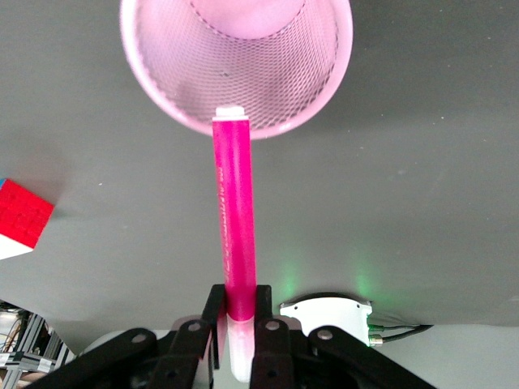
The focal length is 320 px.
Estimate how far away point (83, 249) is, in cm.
46.3
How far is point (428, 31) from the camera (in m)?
0.210
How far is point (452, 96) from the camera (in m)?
0.250
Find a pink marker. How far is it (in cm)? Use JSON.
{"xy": [231, 130], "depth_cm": 11.7}
